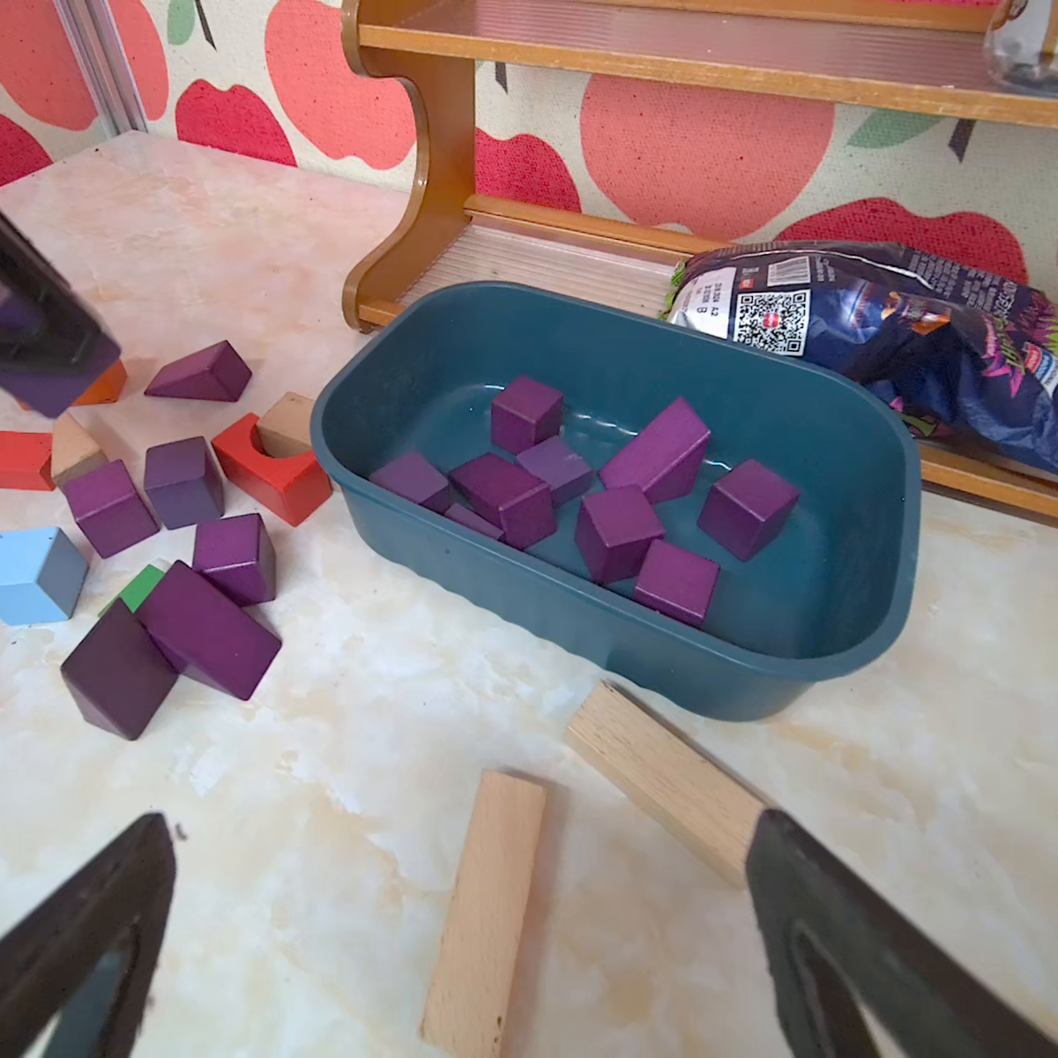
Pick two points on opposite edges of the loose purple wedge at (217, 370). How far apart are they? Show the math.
Real size ≈ 5.9 cm
Edges: (162, 367), (252, 373)
Size in pixels = √((252 - 162)² + (373 - 367)²) = 90 px
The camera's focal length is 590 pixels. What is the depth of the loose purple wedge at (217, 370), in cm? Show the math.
Depth = focal length × real size / size in pixels = 590 × 5.9 / 90 = 38.7 cm
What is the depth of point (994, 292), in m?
0.350
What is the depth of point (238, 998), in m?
0.190
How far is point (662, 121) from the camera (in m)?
0.439
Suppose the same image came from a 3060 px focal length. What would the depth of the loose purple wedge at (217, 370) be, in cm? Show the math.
Depth = focal length × real size / size in pixels = 3060 × 5.9 / 90 = 200.6 cm
